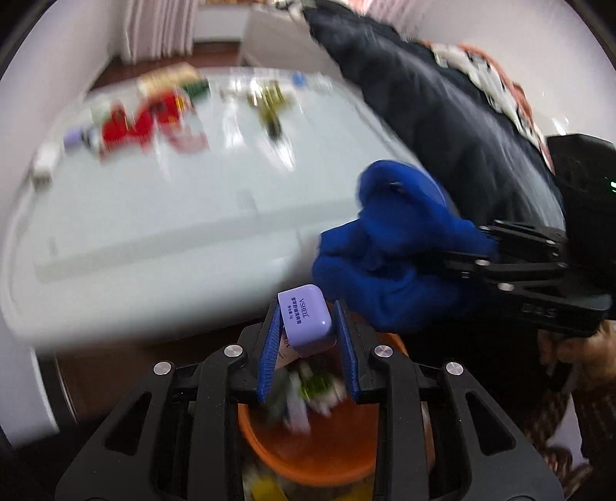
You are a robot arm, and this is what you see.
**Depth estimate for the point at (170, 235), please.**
18.9 cm

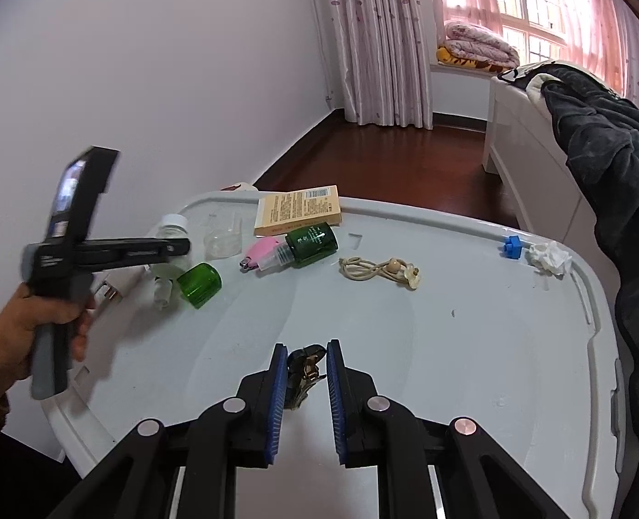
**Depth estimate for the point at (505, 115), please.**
77.5 cm

